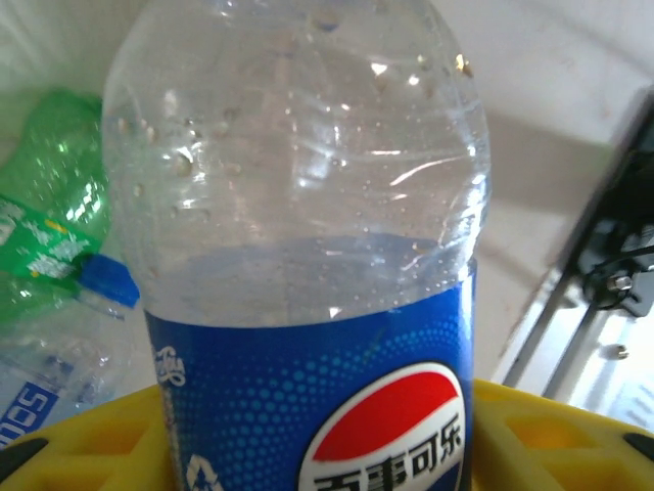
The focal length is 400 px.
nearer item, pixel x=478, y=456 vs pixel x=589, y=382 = Pixel x=478, y=456
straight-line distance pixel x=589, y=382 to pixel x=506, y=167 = 6.6 inches
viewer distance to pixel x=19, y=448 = 2.4 inches
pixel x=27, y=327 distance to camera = 7.7 inches
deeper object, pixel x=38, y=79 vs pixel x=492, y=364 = Pixel x=492, y=364
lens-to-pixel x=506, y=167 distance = 12.1 inches
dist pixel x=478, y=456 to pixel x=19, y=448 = 2.9 inches
